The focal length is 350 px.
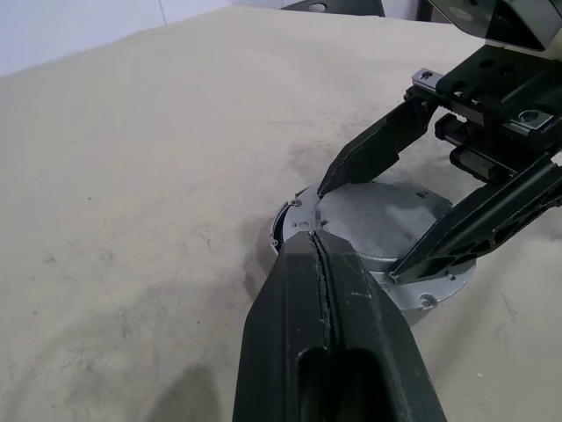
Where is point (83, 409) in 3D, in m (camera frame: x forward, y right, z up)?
(0.148, -0.085, -0.085)

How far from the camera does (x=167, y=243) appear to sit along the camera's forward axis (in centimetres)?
22.1

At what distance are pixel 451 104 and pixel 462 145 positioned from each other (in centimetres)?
2.5

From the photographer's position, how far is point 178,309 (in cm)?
18.3

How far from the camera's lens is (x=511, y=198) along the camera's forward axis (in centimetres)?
12.7

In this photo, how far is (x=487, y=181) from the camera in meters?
0.160

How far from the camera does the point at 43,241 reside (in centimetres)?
23.2

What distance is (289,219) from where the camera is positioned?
0.183 metres

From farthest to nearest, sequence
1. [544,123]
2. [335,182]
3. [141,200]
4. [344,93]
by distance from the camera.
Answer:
1. [344,93]
2. [141,200]
3. [335,182]
4. [544,123]

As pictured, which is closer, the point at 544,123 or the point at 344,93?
the point at 544,123

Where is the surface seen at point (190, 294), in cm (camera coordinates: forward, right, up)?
(19.0, -5.0, -4.5)

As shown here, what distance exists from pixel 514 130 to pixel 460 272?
6.2cm

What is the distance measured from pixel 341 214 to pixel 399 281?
0.151ft

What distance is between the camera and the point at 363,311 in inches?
2.49

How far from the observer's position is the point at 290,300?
0.065 m

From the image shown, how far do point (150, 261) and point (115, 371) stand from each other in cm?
6.7

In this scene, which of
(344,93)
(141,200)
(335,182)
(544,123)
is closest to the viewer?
(544,123)

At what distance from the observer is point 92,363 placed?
16.3 centimetres

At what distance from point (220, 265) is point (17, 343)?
10.9 cm

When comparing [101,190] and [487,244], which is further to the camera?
[101,190]

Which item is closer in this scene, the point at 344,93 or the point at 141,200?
the point at 141,200

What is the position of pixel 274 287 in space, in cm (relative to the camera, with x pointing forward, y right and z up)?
(7.1, -0.1, -1.5)

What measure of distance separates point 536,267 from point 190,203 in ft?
0.699
